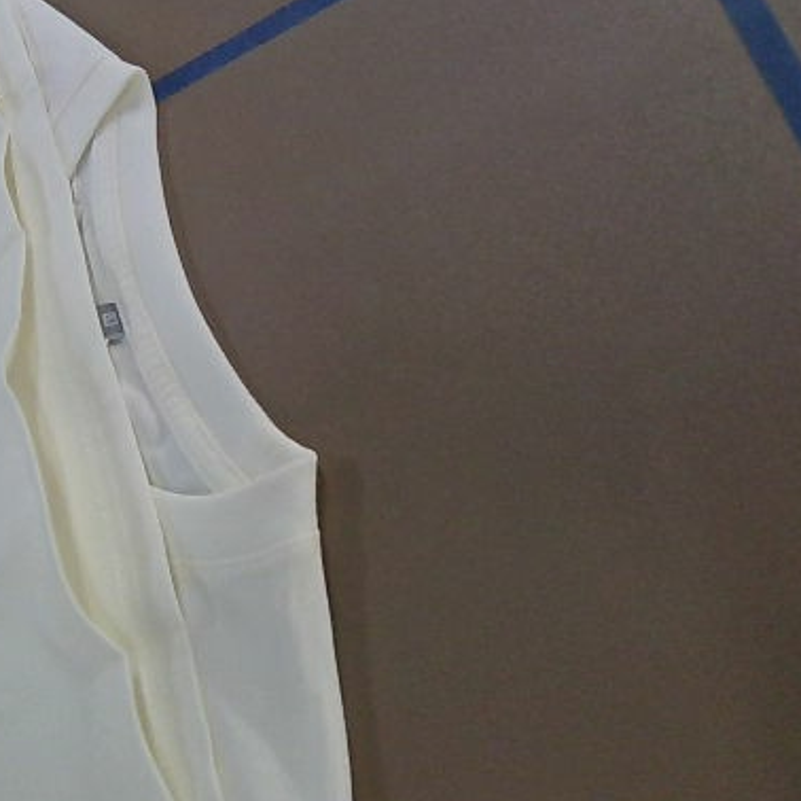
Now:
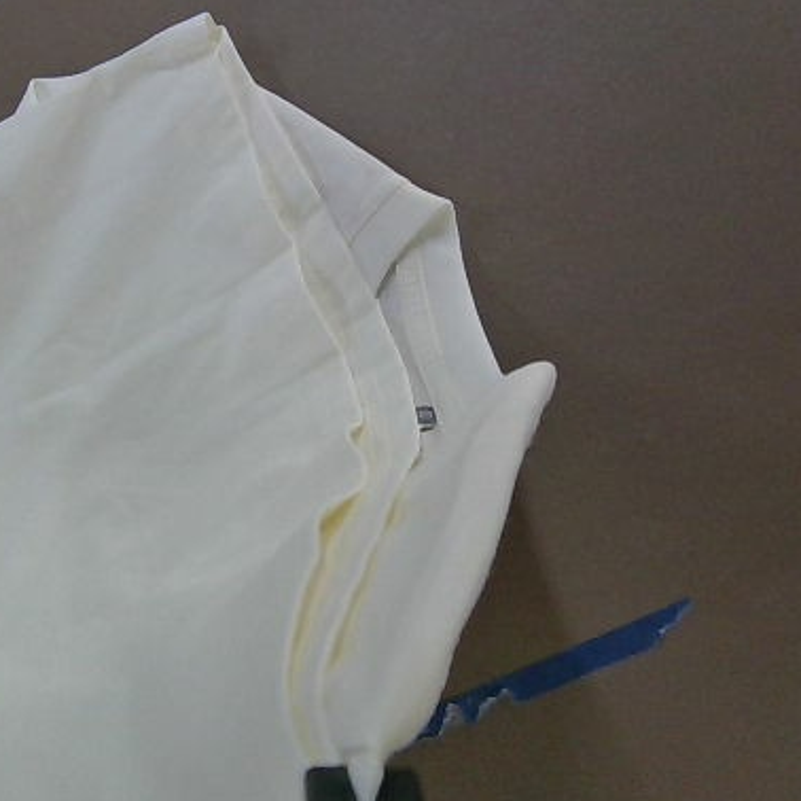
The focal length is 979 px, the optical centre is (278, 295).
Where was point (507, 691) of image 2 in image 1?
out of view
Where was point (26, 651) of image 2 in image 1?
out of view
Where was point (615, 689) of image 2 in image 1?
out of view
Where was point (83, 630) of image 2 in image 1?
out of view
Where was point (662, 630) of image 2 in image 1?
out of view
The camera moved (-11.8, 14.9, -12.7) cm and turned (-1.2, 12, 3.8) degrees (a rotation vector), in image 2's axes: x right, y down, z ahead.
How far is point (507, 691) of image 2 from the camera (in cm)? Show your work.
In image 1: out of view, so can't triangulate
Estimated depth ≈ 34.7 cm
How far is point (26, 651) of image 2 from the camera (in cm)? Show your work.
In image 1: out of view, so can't triangulate
Estimated depth ≈ 37.8 cm
